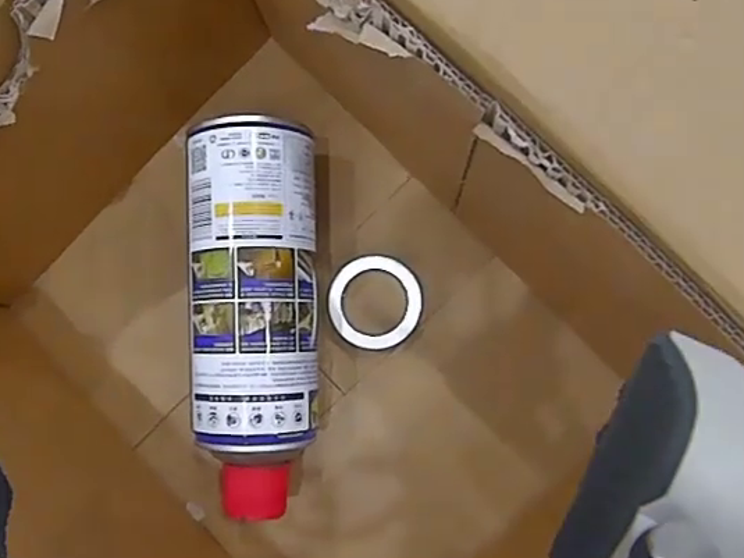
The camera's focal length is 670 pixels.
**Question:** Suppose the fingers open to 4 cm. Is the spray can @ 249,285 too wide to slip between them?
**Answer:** yep

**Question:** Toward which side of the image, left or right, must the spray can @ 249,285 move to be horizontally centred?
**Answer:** right

